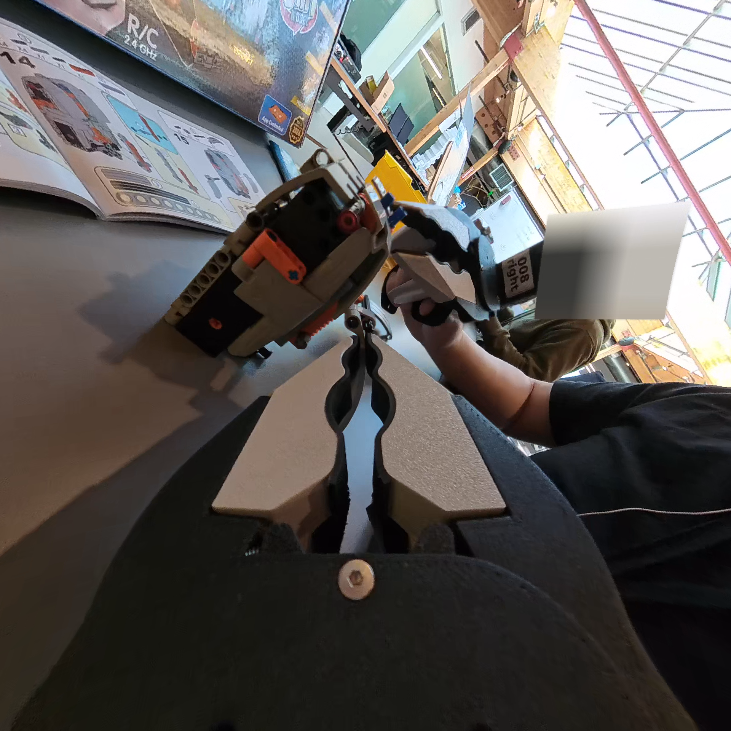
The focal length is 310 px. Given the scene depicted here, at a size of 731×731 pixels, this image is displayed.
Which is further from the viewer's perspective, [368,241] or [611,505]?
[611,505]

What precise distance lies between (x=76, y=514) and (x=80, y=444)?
2.4 cm

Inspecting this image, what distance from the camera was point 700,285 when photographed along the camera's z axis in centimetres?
487.0

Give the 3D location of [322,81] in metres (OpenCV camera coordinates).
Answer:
(-0.054, -0.357, 0.386)

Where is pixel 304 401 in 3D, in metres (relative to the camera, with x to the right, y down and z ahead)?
(-0.019, 0.011, 0.094)

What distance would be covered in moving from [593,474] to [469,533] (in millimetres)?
316

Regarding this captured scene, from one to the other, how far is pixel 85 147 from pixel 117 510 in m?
0.19

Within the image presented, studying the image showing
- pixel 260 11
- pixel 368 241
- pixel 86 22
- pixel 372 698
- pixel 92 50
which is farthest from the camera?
pixel 260 11

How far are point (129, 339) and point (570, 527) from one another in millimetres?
175

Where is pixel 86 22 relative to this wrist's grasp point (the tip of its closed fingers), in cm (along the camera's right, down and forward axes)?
(-17.3, -19.9, 3.8)

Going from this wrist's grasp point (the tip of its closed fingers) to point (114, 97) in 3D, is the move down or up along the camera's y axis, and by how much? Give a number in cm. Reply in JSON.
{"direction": "up", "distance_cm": 16.6}

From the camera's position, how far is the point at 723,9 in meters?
4.08

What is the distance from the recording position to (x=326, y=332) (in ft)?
0.93

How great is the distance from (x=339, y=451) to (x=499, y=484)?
38 mm

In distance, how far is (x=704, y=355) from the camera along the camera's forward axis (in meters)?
4.92

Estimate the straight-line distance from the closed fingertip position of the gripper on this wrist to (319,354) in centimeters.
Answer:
10.9

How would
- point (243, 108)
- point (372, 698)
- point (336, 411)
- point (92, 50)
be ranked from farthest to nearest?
1. point (243, 108)
2. point (92, 50)
3. point (336, 411)
4. point (372, 698)

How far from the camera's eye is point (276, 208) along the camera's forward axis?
0.409 feet

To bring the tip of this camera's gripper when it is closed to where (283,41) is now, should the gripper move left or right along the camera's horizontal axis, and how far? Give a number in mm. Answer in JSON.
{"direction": "left", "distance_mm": 82}

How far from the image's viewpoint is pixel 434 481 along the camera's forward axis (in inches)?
2.75

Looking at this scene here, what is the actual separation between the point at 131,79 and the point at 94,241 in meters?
0.19

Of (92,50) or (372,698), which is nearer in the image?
(372,698)

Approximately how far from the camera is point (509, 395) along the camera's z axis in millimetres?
423

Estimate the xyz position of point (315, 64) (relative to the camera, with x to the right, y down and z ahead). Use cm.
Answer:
(-5.8, -35.3, 36.0)

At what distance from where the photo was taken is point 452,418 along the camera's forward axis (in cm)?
8.7

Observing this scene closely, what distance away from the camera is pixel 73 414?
0.11m

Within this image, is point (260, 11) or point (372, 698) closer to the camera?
point (372, 698)
